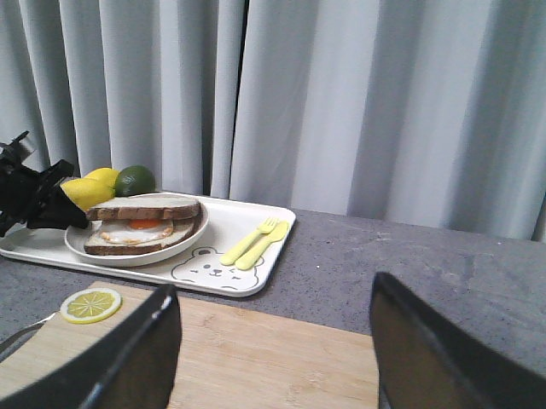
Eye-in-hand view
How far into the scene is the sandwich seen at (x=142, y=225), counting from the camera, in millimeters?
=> About 595mm
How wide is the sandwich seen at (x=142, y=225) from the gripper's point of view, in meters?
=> About 0.139m
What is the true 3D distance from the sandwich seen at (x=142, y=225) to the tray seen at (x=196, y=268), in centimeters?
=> About 10.7cm
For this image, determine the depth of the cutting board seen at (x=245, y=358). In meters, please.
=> About 0.389m
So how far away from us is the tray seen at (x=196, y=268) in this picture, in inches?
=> About 21.8in
